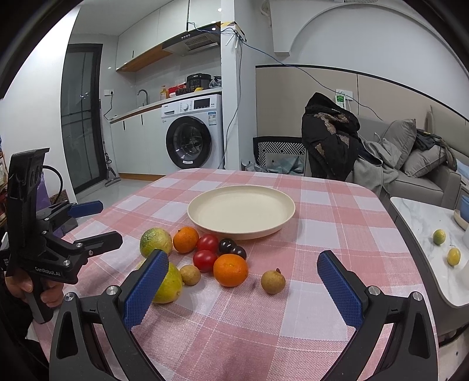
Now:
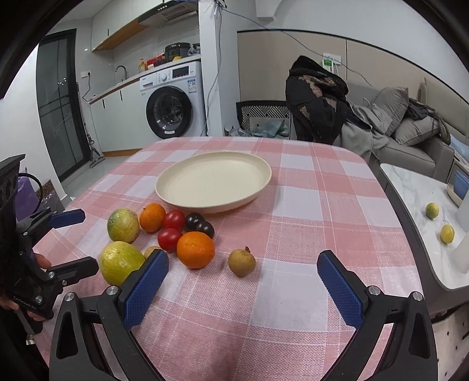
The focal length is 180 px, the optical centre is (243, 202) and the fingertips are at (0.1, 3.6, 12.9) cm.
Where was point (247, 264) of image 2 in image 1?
[279, 283]
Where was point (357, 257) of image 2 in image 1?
[370, 279]
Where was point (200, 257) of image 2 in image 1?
[236, 276]
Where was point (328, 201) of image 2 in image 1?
[344, 232]
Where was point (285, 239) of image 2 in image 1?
[308, 264]
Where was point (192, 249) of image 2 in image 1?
[230, 269]
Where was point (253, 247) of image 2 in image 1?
[282, 270]
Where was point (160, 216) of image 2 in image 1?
[194, 238]
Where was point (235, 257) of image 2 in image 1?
[269, 276]
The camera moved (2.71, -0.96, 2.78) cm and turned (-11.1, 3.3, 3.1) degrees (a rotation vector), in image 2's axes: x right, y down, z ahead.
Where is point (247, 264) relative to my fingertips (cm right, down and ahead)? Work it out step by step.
Match in image 1: (279, 283)
Lens distortion: too large to triangulate
Estimated depth ~ 15.9 cm
Right of the camera ~ 0.4 cm
Down from the camera ~ 5.8 cm
From the fingertips = (right, down, depth) - fingertips = (0.4, 5.8, 15.9) - (0.1, 3.6, 12.9) = (0.3, 2.2, 3.0) cm
Between the fingers? no
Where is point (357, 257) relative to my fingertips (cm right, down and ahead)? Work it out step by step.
Match in image 1: (370, 279)
Lens distortion: too large to triangulate
Estimated depth ~ 17.4 cm
Right of the camera ~ 13.5 cm
Down from the camera ~ 6.5 cm
From the fingertips = (right, down, depth) - fingertips = (13.5, 6.5, 17.4) - (0.1, 3.6, 12.9) = (13.4, 2.9, 4.5) cm
Between the fingers? no
